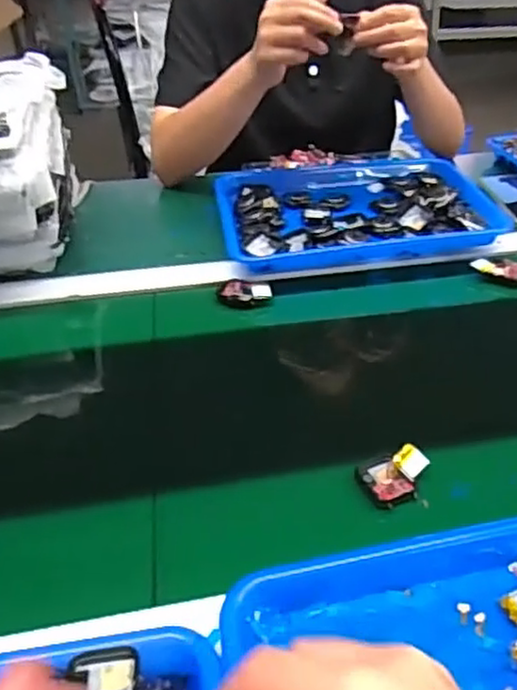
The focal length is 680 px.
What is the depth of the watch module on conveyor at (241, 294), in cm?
73.3
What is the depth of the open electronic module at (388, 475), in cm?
50.8
